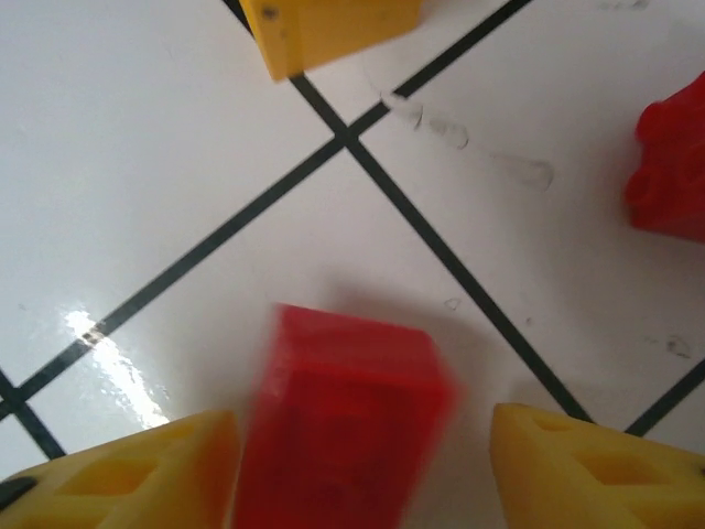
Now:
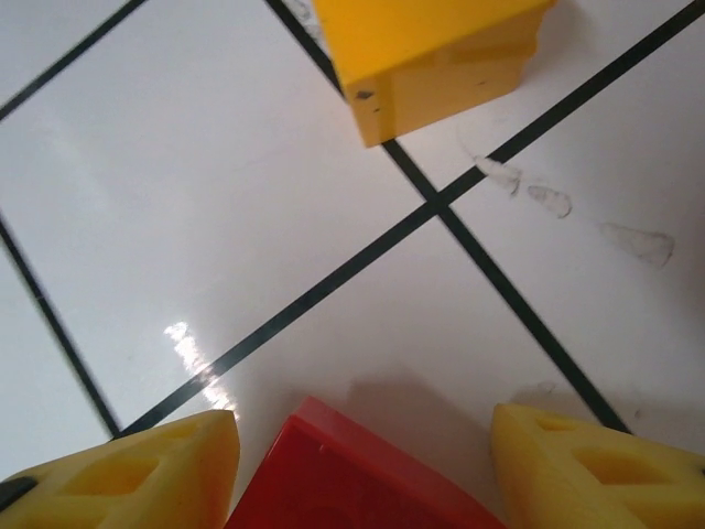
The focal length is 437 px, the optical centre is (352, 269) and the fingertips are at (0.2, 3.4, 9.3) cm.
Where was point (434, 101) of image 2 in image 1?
[340, 32]
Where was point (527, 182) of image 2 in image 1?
[428, 116]
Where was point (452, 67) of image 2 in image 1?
[355, 3]
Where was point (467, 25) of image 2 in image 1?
out of view
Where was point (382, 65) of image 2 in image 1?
out of view
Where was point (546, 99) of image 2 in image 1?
[445, 39]
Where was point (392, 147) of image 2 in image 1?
[301, 82]
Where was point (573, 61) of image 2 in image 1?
[467, 2]
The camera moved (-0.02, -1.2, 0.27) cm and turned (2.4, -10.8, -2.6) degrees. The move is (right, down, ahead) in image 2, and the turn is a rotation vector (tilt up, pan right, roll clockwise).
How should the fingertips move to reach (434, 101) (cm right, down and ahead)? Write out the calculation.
In image 1: (340, 32)
Lens distortion: small
With the camera's turn undone = (340, 32) rotated by (-2.4, 10.8, 2.6) degrees = (433, 53)
Shift in y = 53 - 101 = -48 px
Pixels from centre = 53 - 269 = -216 px
Depth = (focal length · move down - pixels from centre · move ahead) / shift = (437 · (-1.2) - (-216) · 0.27) / (-48) = (-524.4 - (-58.32)) / (-48) = -466.08 / (-48) = 9.7 cm
Right of the camera = (x - centre x) · depth / focal length = (434 - 352) · 9.7 / 437 = 1.8 cm
Down from the camera = (y - centre y) · depth / focal length = (101 - 269) · 9.7 / 437 = -3.7 cm
From the fingertips = (right, down, depth) - fingertips = (1.8, -3.7, 9.7) - (0.2, 3.4, 9.3) = (1.6, -7.1, 0.4) cm
Between the fingers? no
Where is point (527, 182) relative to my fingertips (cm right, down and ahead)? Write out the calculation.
In image 1: (428, 116)
Lens distortion: small
With the camera's turn undone = (428, 116) rotated by (-2.4, 10.8, 2.6) degrees = (522, 134)
Shift in y = 134 - 182 = -48 px
Pixels from centre = 134 - 269 = -135 px
Depth = (focal length · move down - pixels from centre · move ahead) / shift = (437 · (-1.2) - (-135) · 0.27) / (-48) = (-524.4 - (-36.45)) / (-48) = -487.95 / (-48) = 10.2 cm
Right of the camera = (x - centre x) · depth / focal length = (527 - 352) · 10.2 / 437 = 4.1 cm
Down from the camera = (y - centre y) · depth / focal length = (182 - 269) · 10.2 / 437 = -2.0 cm
From the fingertips = (right, down, depth) - fingertips = (4.1, -2.0, 10.2) - (0.2, 3.4, 9.3) = (3.9, -5.4, 0.9) cm
Between the fingers? no
